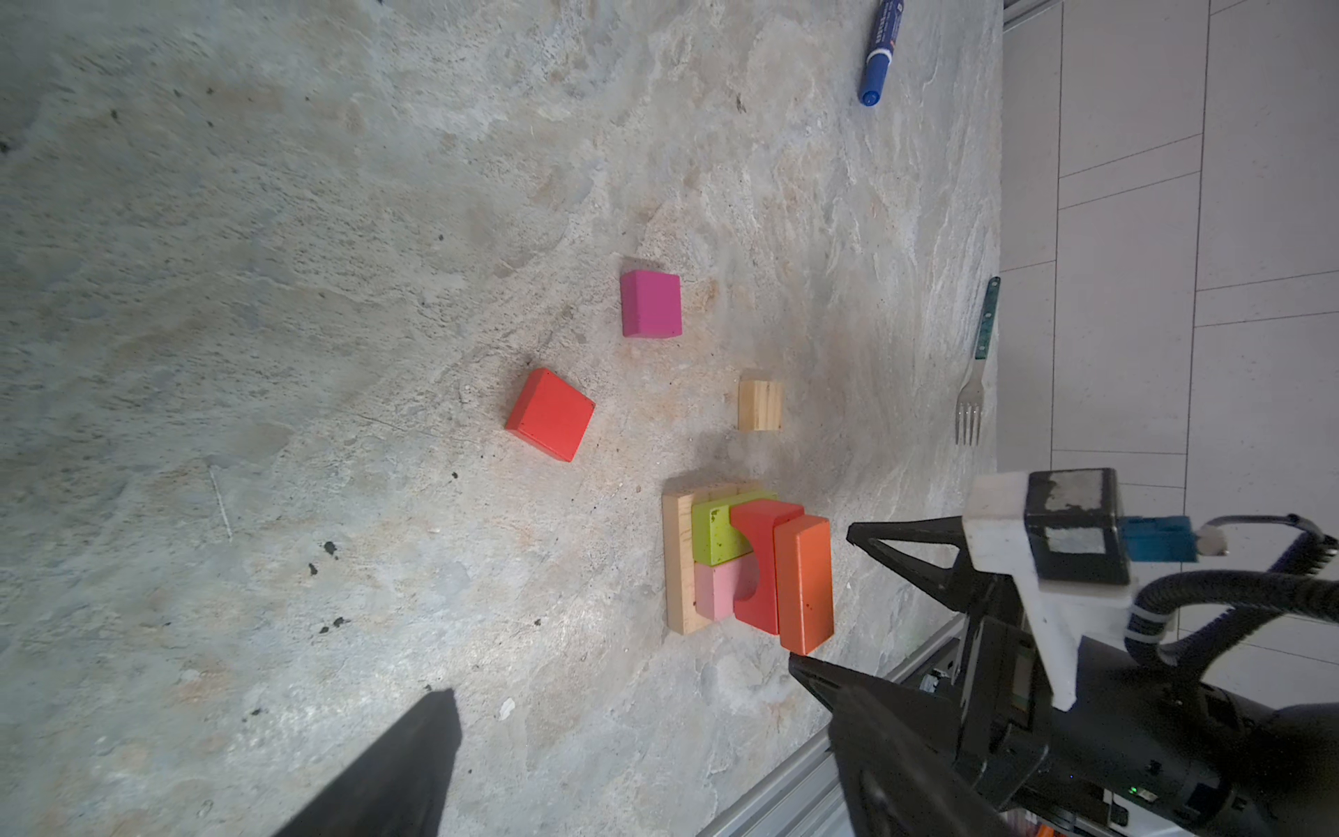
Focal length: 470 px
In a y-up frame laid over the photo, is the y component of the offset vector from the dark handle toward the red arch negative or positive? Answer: negative
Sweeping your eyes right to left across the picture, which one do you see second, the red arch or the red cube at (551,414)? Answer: the red cube
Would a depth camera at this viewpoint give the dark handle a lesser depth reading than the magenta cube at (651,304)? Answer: no
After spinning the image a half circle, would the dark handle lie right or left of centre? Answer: left
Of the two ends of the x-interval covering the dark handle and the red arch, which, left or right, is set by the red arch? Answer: left
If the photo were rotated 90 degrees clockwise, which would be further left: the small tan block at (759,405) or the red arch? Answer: the red arch
